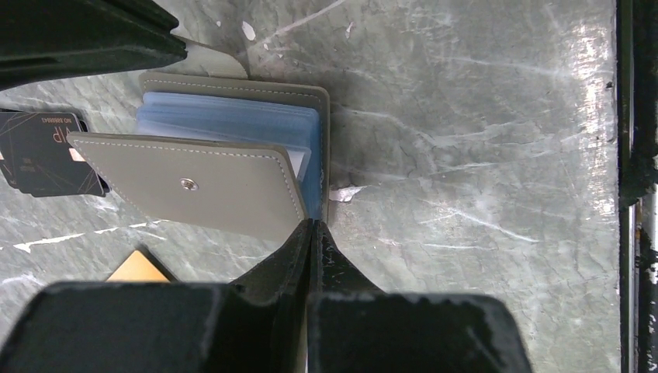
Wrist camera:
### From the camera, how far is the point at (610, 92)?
120 millimeters

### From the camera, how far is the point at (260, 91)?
156 millimeters

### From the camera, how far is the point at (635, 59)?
114 millimeters

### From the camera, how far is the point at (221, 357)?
33 millimeters

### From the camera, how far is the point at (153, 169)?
147 millimeters

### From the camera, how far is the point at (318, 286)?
77 millimeters

